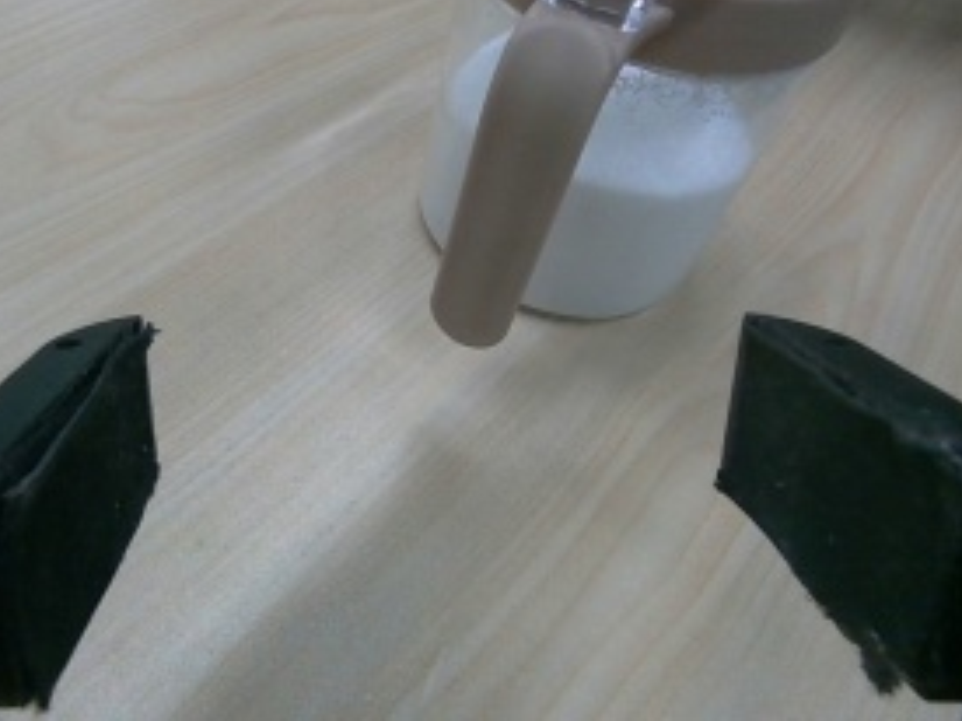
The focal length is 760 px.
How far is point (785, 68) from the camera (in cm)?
13.9
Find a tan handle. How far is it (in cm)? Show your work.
Pixel: (568, 50)
Opposite edges: (477, 132), (567, 179)
Size in the image = sqrt((567 - 477)**2 + (179 - 132)**2) = 102 px
Physical size ~ 1.7 cm
Depth = focal length * physical size / size in the image = 760 * 1.7 / 102 = 12.7 cm
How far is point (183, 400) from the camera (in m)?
0.170
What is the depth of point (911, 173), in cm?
25.7
